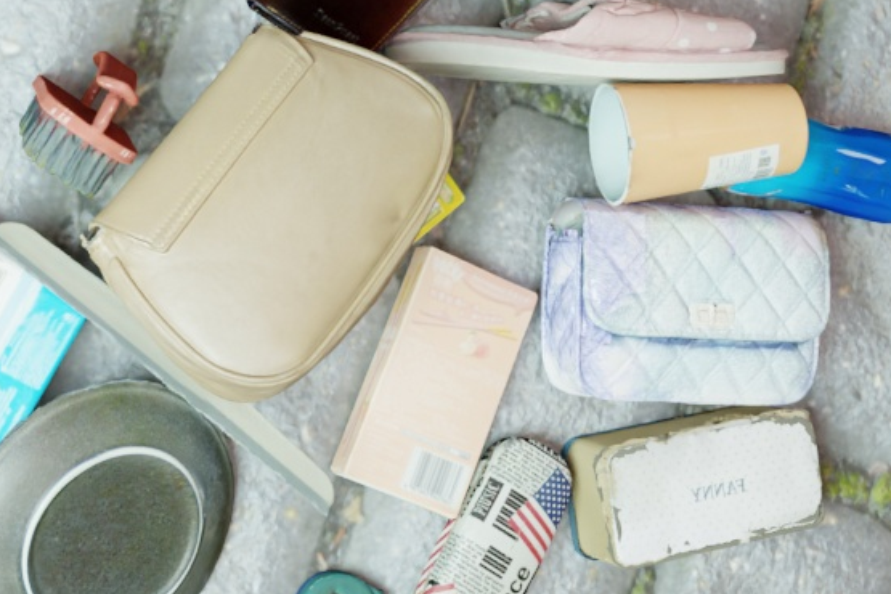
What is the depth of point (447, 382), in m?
0.937
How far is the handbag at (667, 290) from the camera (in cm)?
98.7
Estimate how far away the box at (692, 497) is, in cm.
99.3
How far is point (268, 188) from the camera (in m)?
0.761
